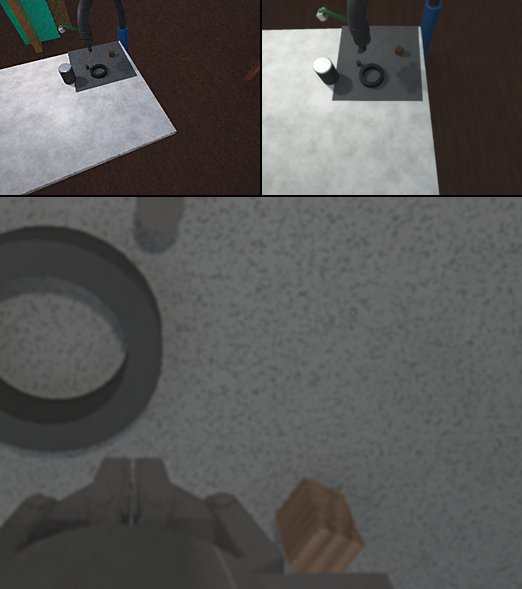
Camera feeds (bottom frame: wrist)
Query: Is the cap located at x=160, y=201 farther from the camera than the block located at x=318, y=529? Reply YES or NO.
Result: NO
Query: Estimate, in the real 3D scene, the distance from the spot at x=136, y=274 to the spot at x=467, y=451.
Result: 204 millimetres
Query: Range to the spot at x=185, y=395?
Result: 313 millimetres
Query: distance camera the spot at x=467, y=451
Result: 358 millimetres
